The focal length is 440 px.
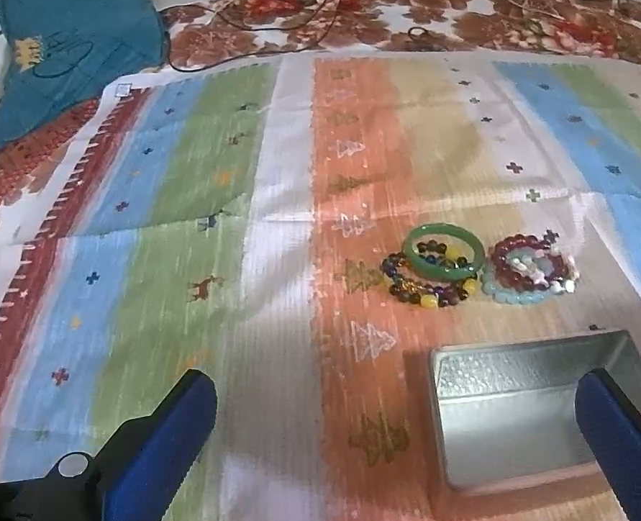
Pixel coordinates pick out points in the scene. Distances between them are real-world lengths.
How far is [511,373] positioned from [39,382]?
0.385 meters

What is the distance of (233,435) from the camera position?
28.5cm

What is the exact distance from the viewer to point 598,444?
3.31 inches

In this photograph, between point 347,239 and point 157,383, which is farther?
point 347,239

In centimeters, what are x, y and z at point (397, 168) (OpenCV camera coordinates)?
(8.4, -10.2, 48.0)

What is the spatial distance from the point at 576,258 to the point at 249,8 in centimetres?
87.3

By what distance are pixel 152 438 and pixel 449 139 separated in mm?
501

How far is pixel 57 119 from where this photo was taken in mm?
686

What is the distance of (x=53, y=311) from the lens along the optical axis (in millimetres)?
384

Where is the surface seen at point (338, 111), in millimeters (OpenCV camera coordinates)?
(20, -200, 575)

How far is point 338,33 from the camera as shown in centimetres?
77.8

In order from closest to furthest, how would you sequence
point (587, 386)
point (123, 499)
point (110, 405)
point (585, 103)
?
1. point (123, 499)
2. point (587, 386)
3. point (110, 405)
4. point (585, 103)

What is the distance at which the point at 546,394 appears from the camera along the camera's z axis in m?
0.273

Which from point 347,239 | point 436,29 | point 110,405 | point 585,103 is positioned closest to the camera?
point 110,405

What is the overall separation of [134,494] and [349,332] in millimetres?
273

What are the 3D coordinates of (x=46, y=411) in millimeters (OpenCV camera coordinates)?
(-236, 124, 306)

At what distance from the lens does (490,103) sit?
0.571m

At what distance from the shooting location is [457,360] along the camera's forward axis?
10.03 inches

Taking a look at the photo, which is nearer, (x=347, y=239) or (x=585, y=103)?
(x=347, y=239)

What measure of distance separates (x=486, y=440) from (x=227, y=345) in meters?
0.205

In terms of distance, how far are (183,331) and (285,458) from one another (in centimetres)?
14.2

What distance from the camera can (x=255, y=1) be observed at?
890mm

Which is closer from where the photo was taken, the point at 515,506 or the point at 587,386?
the point at 587,386
